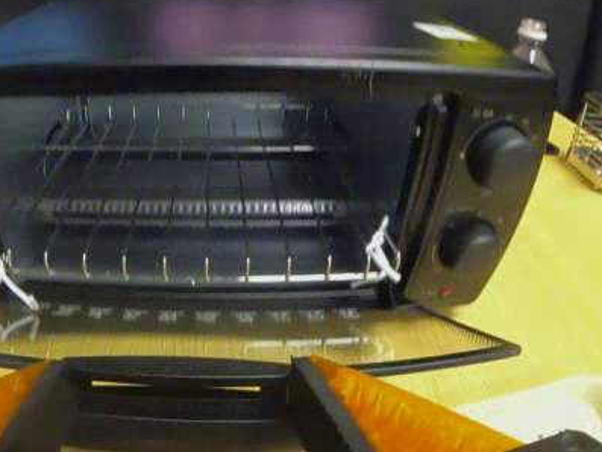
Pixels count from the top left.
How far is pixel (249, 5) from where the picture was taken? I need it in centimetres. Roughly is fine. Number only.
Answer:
31
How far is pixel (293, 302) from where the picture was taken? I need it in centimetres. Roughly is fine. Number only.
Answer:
32
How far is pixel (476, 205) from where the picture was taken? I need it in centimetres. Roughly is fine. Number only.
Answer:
28
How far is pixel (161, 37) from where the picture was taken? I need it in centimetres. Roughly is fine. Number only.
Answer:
23
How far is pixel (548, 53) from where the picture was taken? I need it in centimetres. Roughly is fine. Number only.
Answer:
88
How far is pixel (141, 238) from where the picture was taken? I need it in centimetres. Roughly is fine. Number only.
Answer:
33
